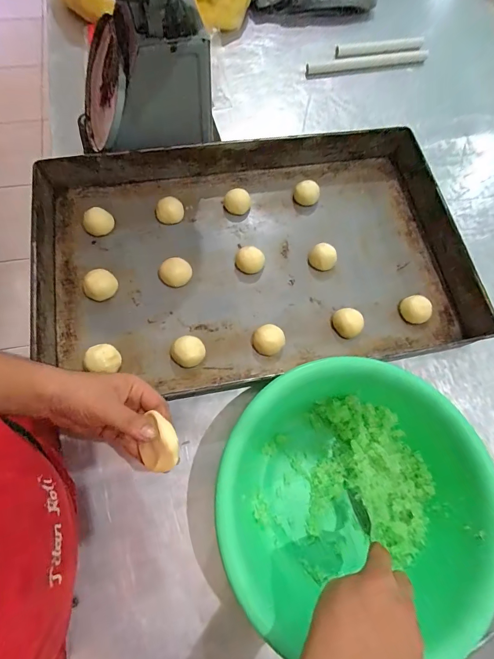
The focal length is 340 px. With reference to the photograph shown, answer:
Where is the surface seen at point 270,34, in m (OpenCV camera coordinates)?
(0.052, -0.656, 0.764)

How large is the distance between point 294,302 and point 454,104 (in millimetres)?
564

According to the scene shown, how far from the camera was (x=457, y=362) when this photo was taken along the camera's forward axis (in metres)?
0.55

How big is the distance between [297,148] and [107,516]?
2.141 ft

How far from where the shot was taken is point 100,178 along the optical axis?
0.58 metres

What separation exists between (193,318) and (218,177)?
277 millimetres

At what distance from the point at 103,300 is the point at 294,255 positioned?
32.5 cm

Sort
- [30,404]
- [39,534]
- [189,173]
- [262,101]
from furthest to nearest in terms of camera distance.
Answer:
[262,101], [189,173], [30,404], [39,534]

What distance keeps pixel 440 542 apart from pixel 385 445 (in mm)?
121

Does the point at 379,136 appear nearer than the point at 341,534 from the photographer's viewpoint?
No

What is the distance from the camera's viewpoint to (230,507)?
1.200 ft

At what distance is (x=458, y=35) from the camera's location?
2.458ft

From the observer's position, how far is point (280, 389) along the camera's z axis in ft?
1.34

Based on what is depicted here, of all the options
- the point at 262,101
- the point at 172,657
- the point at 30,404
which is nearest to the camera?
the point at 30,404

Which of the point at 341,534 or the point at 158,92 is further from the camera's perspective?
the point at 158,92

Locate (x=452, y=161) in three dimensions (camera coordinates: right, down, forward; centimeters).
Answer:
(39.9, -32.7, 66.6)

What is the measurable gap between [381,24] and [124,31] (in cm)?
59.7

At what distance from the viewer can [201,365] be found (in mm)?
519

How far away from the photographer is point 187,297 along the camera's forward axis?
553 millimetres

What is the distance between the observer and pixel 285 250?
0.59 m

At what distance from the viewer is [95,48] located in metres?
0.57

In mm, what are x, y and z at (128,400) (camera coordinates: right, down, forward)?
(-129, 78, 375)

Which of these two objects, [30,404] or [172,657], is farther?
[172,657]
